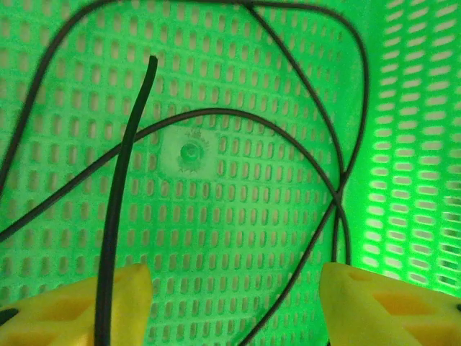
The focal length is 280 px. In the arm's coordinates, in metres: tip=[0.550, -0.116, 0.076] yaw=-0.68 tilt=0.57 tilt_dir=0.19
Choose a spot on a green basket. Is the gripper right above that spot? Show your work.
Green basket: at (225, 205)
Going straight down, the gripper lands at: (198, 242)
Gap right in the image: about 0.014 m
Gap up in the image: about 0.018 m
Image right, in the arm's axes = (cos(yaw), sin(yaw)) = (cos(-0.68), sin(-0.68)) = (0.778, -0.629)
Image up, in the arm's axes = (-sin(yaw), cos(yaw)) = (0.629, 0.778)
Move = gap right * image right + gap up * image up = 0.014 * (0.778, -0.629) + 0.018 * (0.629, 0.778) = (0.022, 0.005) m
Goal = tip + move = (0.550, -0.116) + (0.022, 0.005) = (0.572, -0.111) m
Length of the move = sqrt(0.022^2 + 0.005^2) = 0.023 m
Lined up (within 0.02 m)? 0.023 >= 0.02, so no
